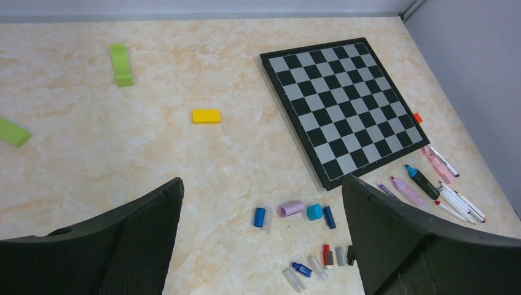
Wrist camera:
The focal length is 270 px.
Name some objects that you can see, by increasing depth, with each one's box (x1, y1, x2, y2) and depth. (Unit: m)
- green block: [0, 117, 32, 148], 0.387 m
- clear plastic tube: [282, 267, 306, 293], 0.437 m
- blue cap: [254, 207, 266, 228], 0.450 m
- clear plastic tube: [307, 256, 328, 281], 0.455 m
- purple cylinder: [280, 200, 305, 217], 0.457 m
- clear plastic tube: [262, 206, 273, 234], 0.458 m
- blue cap: [307, 204, 323, 221], 0.464 m
- green block: [109, 43, 133, 87], 0.475 m
- yellow block: [192, 109, 221, 124], 0.483 m
- blue cap: [323, 206, 336, 229], 0.489 m
- pink marker: [391, 176, 425, 208], 0.560 m
- black and white chessboard: [260, 38, 429, 191], 0.574 m
- white pen: [439, 187, 476, 224], 0.594 m

